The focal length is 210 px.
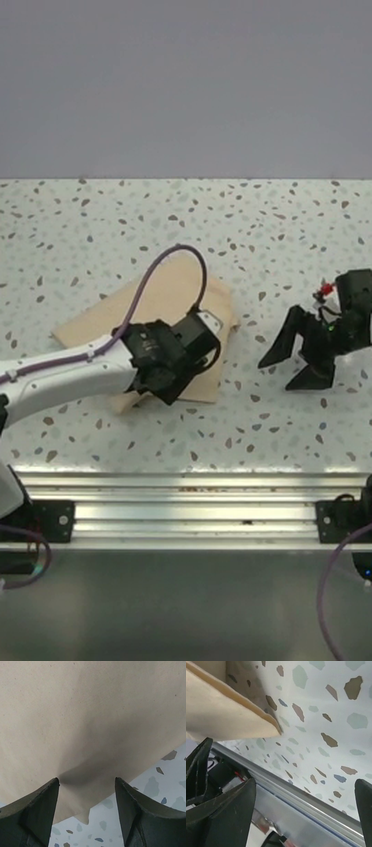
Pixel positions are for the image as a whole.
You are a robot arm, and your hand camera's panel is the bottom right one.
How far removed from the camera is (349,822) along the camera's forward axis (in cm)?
30.3

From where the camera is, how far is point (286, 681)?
187 millimetres

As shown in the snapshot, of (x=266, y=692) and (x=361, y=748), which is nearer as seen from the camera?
(x=361, y=748)

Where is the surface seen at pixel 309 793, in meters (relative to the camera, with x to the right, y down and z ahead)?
(0.051, 0.064, 0.337)

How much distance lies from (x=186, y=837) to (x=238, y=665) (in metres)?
0.201

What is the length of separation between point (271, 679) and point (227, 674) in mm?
86

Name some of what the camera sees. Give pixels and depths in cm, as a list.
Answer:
- rail (309, 808): 39.6 cm

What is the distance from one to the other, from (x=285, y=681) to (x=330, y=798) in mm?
176

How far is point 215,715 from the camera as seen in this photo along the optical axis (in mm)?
245

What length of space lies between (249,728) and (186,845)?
199mm

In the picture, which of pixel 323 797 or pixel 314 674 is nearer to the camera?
pixel 314 674

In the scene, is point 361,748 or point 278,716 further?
point 278,716

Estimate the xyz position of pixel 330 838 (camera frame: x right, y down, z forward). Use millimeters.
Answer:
(106, 177, 421)

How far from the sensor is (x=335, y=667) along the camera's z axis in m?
0.136

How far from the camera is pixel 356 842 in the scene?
0.330m

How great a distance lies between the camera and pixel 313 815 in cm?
40.6

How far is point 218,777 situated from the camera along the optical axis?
1.939 feet

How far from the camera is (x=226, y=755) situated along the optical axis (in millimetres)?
579
